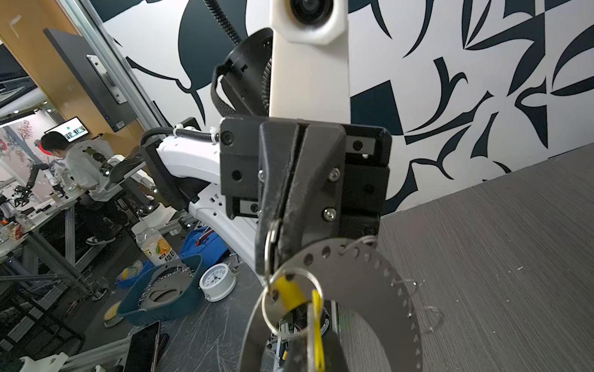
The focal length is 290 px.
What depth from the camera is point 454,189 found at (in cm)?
75.9

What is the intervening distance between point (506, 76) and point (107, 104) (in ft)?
3.00

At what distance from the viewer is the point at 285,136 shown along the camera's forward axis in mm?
139

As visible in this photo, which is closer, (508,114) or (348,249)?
(348,249)

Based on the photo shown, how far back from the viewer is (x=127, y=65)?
0.67 meters

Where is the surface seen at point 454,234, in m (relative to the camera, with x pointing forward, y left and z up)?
(0.583, -0.335, -0.096)

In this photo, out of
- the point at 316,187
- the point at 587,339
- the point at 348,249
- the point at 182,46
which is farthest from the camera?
the point at 182,46

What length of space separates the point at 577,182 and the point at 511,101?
21.5 centimetres

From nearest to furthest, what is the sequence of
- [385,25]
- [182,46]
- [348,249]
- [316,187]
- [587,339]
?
[348,249]
[316,187]
[587,339]
[385,25]
[182,46]

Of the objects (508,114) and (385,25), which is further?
(508,114)

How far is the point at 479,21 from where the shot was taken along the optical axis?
0.57 metres

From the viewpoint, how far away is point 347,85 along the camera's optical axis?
14.9 centimetres

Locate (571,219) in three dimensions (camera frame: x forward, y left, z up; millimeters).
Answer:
(492, -505, -58)

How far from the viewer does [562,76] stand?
23.97 inches

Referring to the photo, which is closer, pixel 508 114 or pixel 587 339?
pixel 587 339

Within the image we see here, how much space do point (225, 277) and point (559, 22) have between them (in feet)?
3.06

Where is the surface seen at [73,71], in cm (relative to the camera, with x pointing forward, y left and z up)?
(61.7, 46.0, 22.3)

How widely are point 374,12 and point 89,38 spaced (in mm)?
610

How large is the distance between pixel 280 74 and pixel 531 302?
20.14 inches

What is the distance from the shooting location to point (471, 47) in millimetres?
597

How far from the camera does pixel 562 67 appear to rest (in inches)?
23.64

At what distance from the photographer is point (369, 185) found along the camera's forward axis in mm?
164

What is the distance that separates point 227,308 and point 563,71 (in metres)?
0.94
